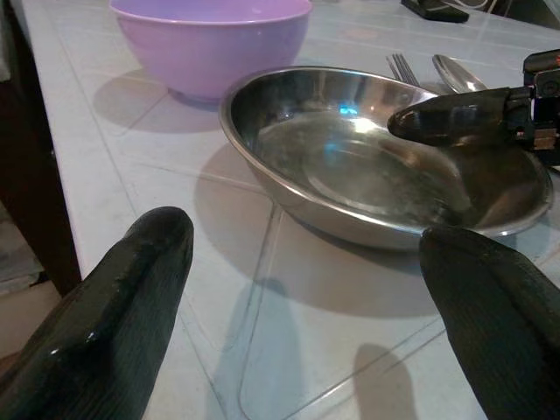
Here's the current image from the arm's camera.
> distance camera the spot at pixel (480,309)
2.8 in
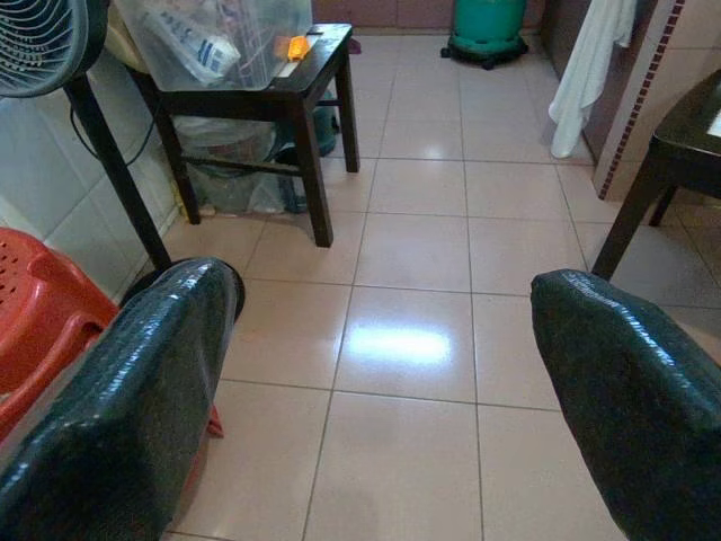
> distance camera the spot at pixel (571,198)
48.2 in
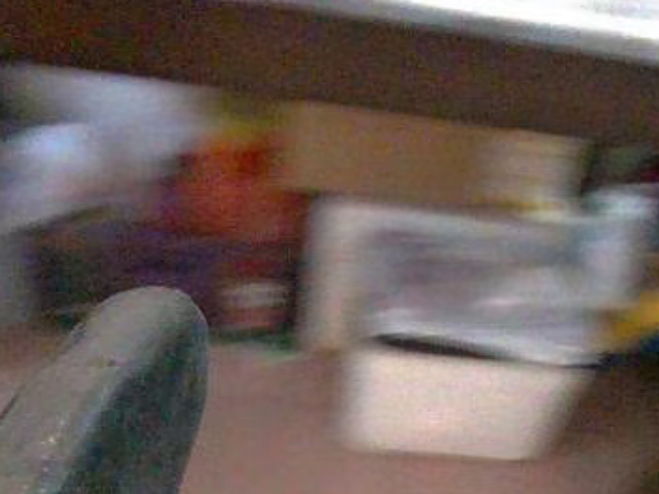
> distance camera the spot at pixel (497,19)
20.0 in
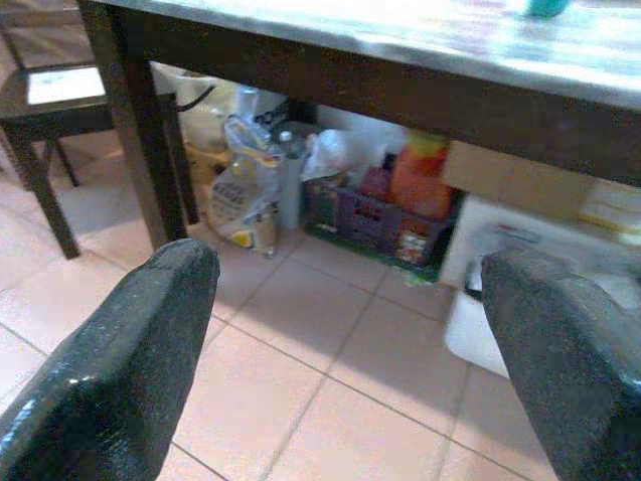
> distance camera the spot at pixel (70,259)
44.6 in
